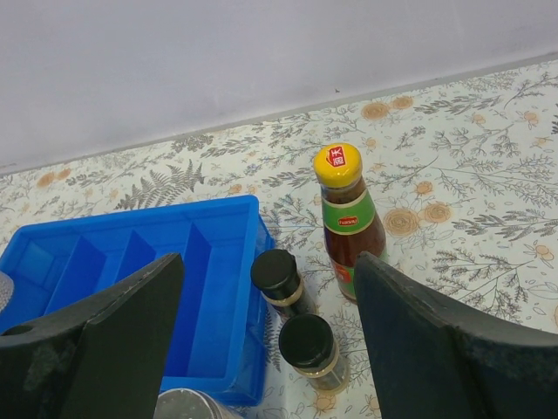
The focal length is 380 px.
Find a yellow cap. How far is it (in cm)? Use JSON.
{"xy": [337, 161], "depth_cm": 25.7}
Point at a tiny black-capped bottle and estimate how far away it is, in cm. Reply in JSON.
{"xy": [274, 272], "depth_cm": 31.9}
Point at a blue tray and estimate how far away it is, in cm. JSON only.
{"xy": [45, 252], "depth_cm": 53.0}
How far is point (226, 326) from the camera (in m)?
0.417
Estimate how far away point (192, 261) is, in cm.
43.9
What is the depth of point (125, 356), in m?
0.092
